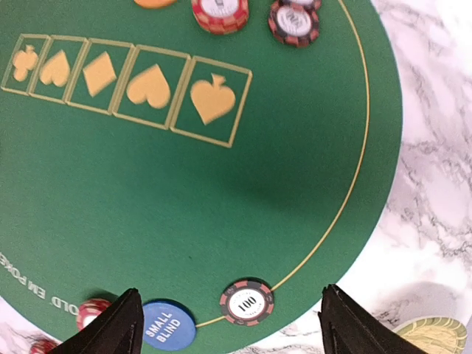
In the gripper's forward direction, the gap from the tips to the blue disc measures 1.5 inches.
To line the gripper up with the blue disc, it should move 1.9 inches left and 3.6 inches down.
